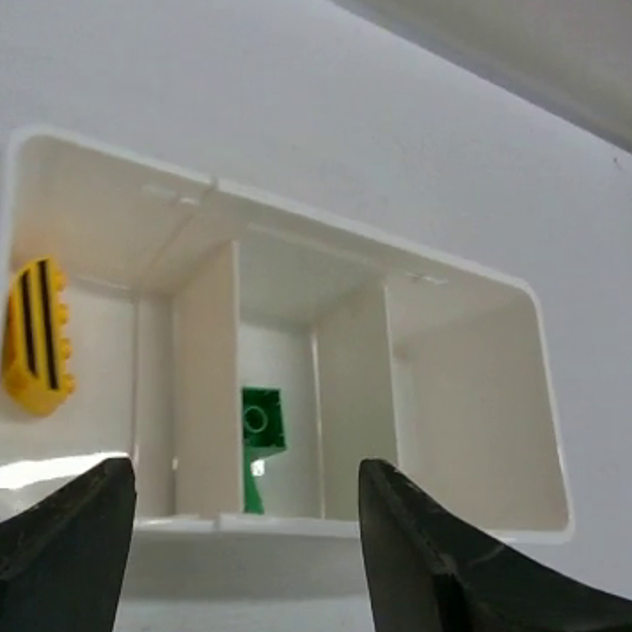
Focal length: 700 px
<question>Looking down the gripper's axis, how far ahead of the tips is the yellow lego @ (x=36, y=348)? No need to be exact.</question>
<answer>0.11 metres</answer>
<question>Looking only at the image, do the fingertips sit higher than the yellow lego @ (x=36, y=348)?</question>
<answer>no</answer>
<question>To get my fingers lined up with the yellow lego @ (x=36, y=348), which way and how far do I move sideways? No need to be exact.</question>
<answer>left by 0.09 metres</answer>
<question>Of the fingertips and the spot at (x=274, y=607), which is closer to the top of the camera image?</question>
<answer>the fingertips</answer>
